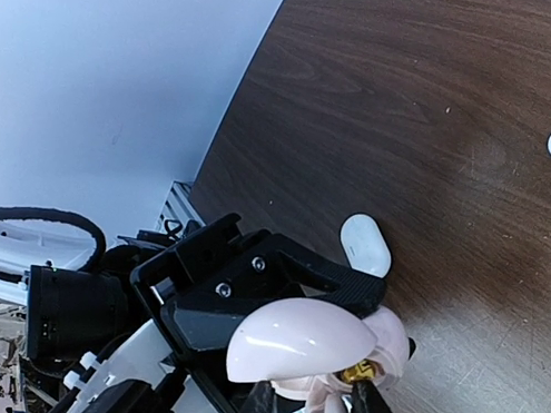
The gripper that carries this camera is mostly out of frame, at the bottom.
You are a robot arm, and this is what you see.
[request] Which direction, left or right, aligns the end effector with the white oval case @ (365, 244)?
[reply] Going by the photo, right.
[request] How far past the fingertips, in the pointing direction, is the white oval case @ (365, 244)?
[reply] Still 23.3 centimetres.
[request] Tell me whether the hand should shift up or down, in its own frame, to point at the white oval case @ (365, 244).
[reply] You'd move down.
